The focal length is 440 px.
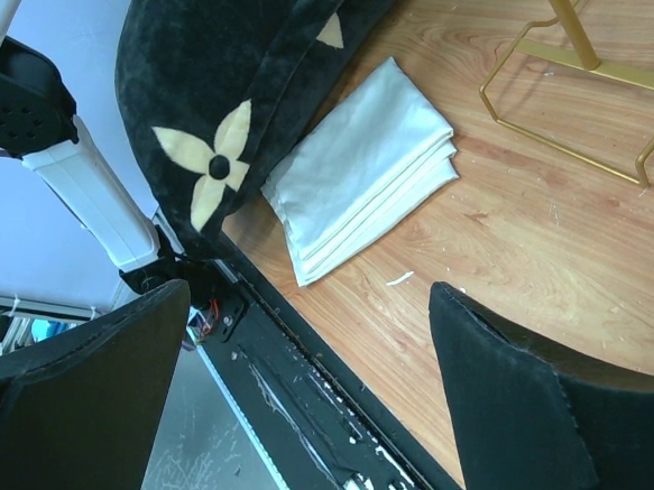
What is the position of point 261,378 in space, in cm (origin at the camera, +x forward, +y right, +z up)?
(55.2, -8.2, -16.8)

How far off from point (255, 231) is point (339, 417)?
11.83 inches

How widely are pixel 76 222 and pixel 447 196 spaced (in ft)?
2.318

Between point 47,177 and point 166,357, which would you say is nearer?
point 166,357

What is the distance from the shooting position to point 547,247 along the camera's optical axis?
36.3 cm

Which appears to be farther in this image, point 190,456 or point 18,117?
point 190,456

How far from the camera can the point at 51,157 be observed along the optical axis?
0.421m

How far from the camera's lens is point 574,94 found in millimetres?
380

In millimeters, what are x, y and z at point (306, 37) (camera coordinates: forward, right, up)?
(481, -23, 232)

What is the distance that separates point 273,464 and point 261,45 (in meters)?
0.476

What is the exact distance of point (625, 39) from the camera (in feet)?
1.192

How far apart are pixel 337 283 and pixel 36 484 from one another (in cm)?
44.2

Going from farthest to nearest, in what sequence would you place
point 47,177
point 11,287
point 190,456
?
point 11,287 > point 190,456 > point 47,177

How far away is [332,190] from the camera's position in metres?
0.537

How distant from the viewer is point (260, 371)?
0.559 meters

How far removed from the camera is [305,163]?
57.5 cm

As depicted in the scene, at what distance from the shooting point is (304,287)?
546 mm

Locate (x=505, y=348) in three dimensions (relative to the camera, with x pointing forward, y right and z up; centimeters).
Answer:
(8.9, 3.6, -2.1)

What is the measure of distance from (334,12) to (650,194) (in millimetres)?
353

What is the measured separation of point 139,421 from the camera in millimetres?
111

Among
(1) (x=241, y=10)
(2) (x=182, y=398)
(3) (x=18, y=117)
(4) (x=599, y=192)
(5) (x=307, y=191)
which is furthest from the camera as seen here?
(2) (x=182, y=398)

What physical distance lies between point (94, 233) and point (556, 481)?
1.753 feet

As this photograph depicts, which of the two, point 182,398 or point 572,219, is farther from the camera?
point 182,398
